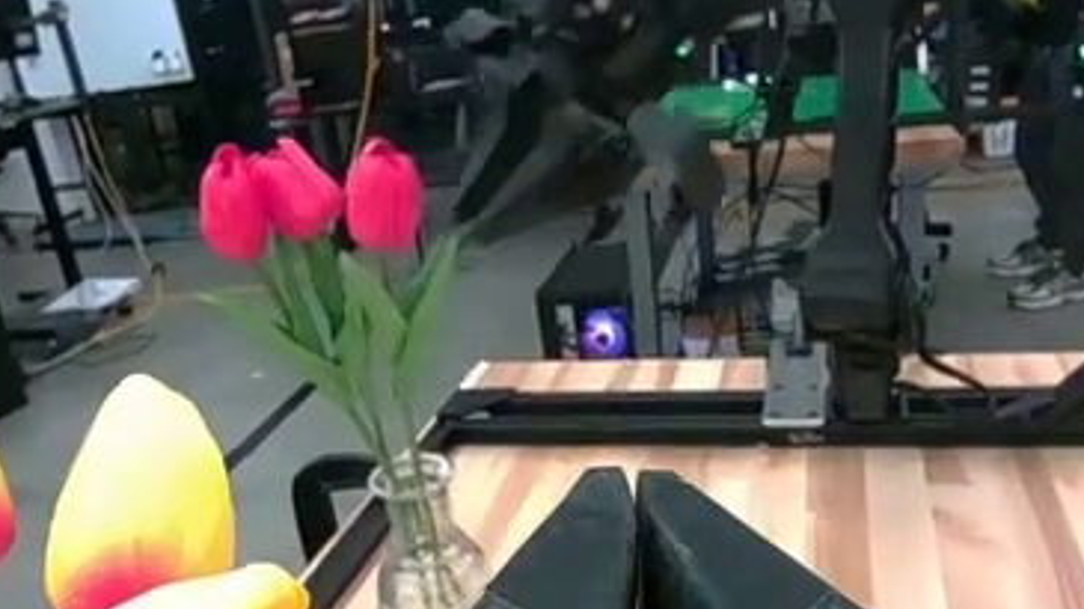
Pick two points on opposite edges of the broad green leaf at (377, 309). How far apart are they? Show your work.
True size ≈ 5.2 cm
Endpoints: (342, 252), (399, 346)
Size in the image = √((399 - 342)² + (346 - 252)²) = 110 px
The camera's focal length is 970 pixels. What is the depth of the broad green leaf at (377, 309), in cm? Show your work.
Distance = focal length · true size / size in the image = 970 · 5.2 / 110 = 45.9 cm
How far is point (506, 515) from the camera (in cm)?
75.9
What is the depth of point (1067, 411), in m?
0.743
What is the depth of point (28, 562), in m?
2.508
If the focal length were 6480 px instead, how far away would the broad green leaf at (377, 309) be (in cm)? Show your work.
Distance = focal length · true size / size in the image = 6480 · 5.2 / 110 = 306.3 cm
